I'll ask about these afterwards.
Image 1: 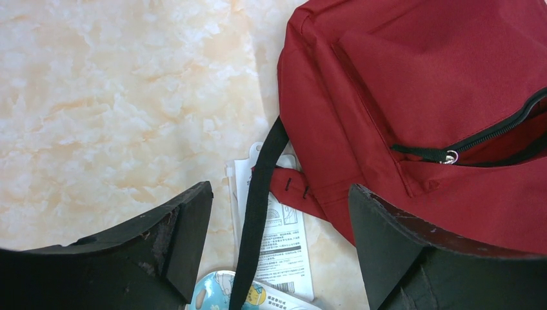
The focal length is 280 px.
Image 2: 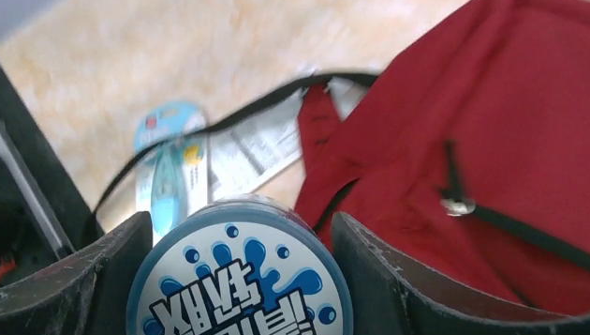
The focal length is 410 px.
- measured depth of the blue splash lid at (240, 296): 4 inches
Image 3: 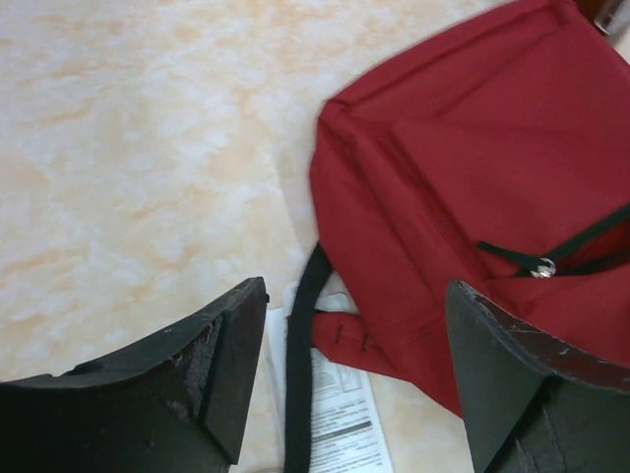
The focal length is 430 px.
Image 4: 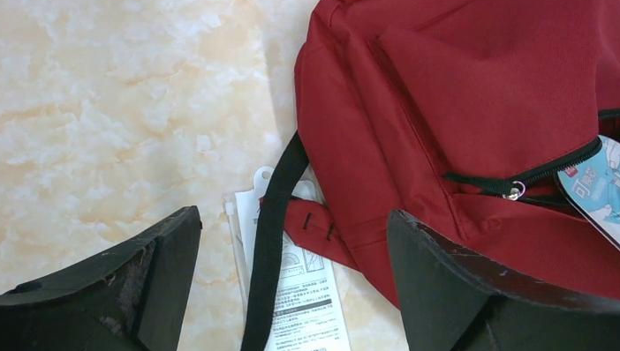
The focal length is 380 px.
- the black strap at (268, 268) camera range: 12 inches
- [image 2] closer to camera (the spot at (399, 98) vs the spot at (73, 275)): The spot at (73, 275)
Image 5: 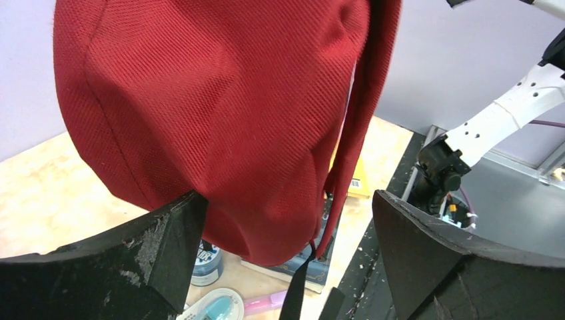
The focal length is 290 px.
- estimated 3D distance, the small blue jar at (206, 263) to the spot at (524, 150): 34 inches
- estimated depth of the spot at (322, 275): 18 inches
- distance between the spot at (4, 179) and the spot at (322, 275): 25 inches
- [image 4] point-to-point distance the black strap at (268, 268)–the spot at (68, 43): 11 inches
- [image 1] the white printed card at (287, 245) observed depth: 13 inches
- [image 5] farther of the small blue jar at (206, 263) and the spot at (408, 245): The small blue jar at (206, 263)
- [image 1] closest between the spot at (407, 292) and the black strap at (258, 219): The spot at (407, 292)
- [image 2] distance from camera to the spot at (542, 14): 13 inches
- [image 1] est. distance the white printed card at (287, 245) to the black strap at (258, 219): 2 inches
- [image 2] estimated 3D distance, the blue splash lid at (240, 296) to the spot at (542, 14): 13 inches
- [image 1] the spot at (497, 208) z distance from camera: 12 inches
